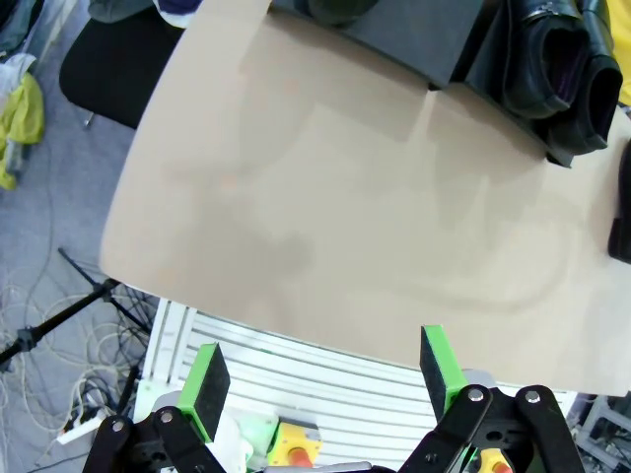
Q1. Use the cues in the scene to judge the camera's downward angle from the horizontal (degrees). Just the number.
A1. 77

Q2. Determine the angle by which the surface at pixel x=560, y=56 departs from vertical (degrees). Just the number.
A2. 8

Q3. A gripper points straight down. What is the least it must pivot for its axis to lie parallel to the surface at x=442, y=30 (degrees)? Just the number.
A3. 76

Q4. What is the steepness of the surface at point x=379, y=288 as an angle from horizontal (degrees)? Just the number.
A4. 0

